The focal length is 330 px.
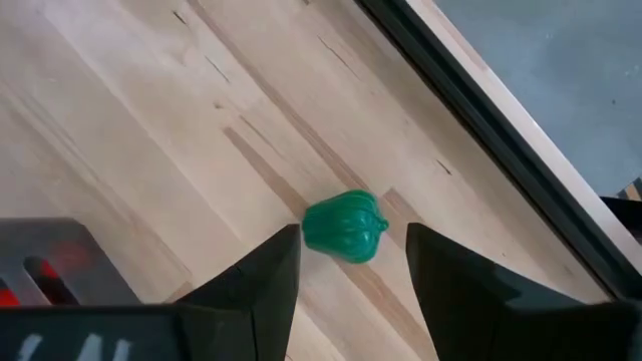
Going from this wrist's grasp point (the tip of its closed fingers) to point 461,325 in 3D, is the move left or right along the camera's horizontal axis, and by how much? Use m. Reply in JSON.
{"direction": "right", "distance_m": 0.019}

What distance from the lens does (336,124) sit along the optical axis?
0.247 meters

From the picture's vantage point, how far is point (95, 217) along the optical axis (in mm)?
249

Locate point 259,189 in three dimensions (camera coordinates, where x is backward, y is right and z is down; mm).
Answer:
(-248, -52, 5)

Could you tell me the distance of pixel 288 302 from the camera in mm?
86

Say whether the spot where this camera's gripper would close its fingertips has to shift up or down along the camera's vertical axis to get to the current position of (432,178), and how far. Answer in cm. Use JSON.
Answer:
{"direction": "up", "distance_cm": 2.1}

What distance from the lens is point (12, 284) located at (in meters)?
0.169

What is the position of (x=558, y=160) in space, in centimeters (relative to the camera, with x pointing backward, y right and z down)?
(-23.6, 16.8, -1.5)

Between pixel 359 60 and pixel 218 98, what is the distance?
0.364 feet

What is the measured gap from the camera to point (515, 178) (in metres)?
0.243

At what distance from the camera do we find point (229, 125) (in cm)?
24.8

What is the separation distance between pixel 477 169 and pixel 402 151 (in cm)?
5.9

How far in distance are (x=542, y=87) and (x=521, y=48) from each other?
0.151 meters

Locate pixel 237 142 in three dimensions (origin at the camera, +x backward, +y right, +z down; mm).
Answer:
(-248, -69, -30)

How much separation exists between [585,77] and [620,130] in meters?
0.216

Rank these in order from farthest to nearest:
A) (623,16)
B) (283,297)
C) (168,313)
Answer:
(623,16) → (283,297) → (168,313)

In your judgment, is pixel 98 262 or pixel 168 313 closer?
pixel 168 313

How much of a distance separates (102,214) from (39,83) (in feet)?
0.364

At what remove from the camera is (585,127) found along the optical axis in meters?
1.099

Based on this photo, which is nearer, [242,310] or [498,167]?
[242,310]

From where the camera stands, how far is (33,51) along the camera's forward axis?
9.73 inches

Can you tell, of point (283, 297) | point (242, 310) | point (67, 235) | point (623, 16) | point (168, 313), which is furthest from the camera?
point (623, 16)

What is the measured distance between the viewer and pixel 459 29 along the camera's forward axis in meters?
1.103

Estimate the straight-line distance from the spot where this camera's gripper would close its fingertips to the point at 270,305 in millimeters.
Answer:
46

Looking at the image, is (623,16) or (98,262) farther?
(623,16)

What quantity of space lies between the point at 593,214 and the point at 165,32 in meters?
0.346

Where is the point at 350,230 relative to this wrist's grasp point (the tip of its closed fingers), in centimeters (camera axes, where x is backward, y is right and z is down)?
(-9.8, 0.4, 1.2)
